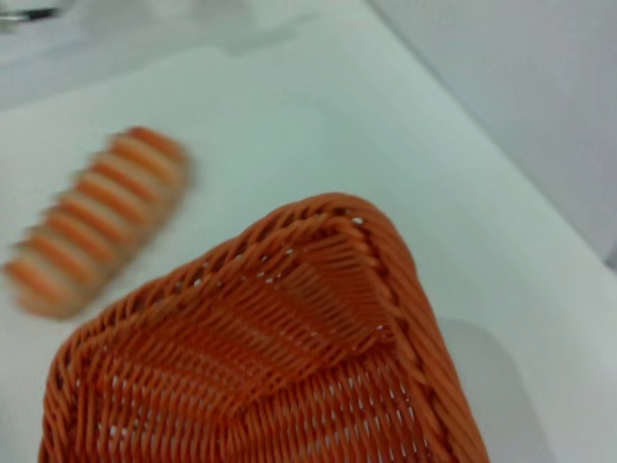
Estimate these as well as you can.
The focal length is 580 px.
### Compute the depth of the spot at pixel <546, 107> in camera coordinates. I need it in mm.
359 millimetres.

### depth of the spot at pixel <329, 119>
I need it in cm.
44.1 centimetres.

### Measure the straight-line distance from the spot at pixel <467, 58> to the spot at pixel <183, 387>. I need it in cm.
28.8 centimetres.

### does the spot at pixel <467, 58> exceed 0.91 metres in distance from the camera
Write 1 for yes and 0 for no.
0

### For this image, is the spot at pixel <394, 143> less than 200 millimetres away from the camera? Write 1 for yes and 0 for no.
0

